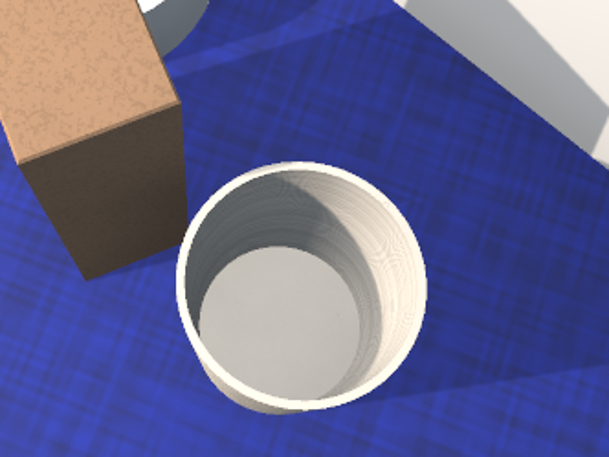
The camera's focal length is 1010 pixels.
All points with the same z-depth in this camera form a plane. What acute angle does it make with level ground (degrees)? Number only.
15

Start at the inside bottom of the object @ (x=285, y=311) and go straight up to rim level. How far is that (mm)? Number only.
88

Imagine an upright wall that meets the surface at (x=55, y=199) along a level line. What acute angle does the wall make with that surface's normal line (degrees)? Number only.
90

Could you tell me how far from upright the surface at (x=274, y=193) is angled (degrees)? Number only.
3

